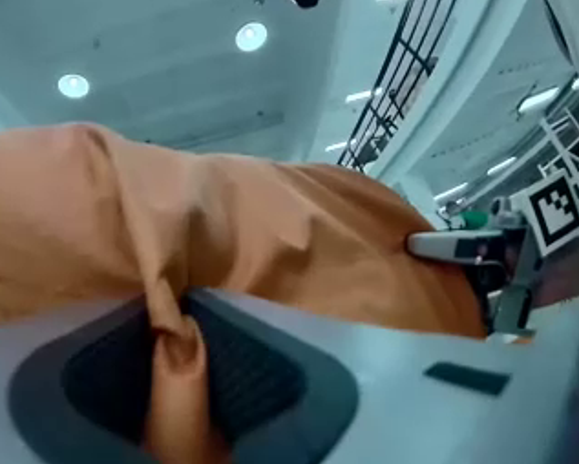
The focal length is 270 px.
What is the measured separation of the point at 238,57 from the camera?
5.072m

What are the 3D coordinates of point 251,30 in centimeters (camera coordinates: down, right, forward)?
(-299.5, -36.9, 346.9)

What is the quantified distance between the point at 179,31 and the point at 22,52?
3.053 meters

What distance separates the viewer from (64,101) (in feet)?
13.078

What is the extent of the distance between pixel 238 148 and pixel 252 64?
10.404 ft

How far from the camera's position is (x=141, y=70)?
14.001 ft

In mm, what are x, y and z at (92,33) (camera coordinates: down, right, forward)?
(-3338, -3161, 3014)

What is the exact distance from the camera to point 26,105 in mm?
2984

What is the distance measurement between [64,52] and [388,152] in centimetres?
579.5

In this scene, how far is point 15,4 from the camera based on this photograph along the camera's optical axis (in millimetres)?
1766

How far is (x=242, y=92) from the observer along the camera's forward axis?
6081 mm

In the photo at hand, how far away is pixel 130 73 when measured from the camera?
421.7 centimetres

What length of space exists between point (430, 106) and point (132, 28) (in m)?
4.778

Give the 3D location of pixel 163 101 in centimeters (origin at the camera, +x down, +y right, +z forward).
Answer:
(-295.0, -274.6, 532.6)

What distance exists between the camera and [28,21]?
2125 mm

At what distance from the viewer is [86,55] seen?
3341 millimetres

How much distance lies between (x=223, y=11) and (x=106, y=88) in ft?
9.660
